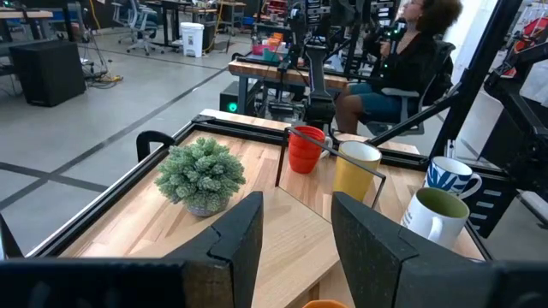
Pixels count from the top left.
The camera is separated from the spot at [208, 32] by 6097 mm.
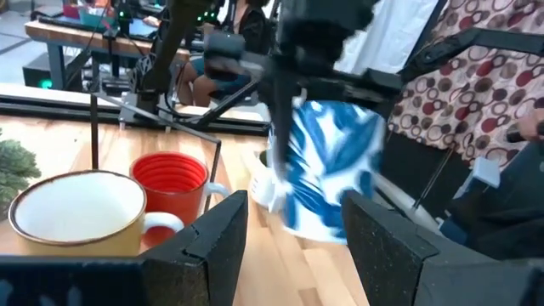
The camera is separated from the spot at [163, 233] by 305 mm.
